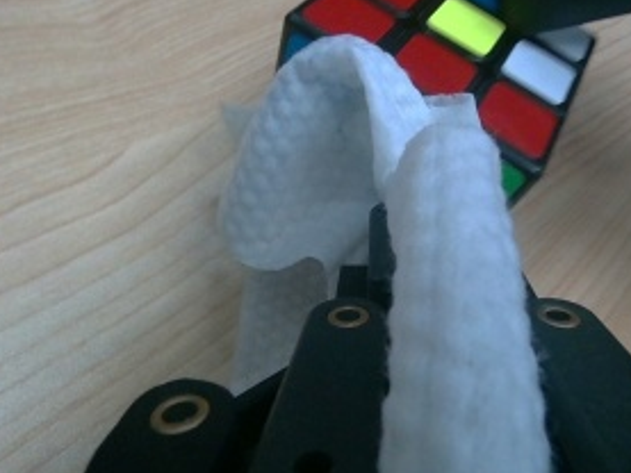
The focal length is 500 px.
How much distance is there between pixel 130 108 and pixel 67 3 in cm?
4.6

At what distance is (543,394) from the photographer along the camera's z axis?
0.059 meters

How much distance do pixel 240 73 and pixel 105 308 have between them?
0.083 m

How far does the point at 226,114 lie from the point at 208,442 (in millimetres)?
108

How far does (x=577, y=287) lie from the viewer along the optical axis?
0.465 feet

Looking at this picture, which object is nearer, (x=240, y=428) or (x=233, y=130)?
(x=240, y=428)

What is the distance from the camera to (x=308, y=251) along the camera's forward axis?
0.099m

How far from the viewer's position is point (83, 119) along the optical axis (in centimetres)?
14.0

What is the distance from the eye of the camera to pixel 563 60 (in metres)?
0.111

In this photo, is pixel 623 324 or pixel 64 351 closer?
pixel 64 351

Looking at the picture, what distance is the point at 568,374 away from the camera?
5.9 centimetres

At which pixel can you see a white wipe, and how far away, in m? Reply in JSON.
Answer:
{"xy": [351, 155], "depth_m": 0.090}

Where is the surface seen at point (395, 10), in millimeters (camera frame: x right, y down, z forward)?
(17, -48, 102)

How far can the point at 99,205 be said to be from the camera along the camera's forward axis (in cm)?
12.8

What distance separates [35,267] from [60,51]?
0.069 meters

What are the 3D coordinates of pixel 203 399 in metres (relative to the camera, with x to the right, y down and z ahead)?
(-0.014, 0.021, 0.067)

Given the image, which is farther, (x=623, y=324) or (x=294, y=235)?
(x=623, y=324)

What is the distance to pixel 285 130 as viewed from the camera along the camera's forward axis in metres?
0.092
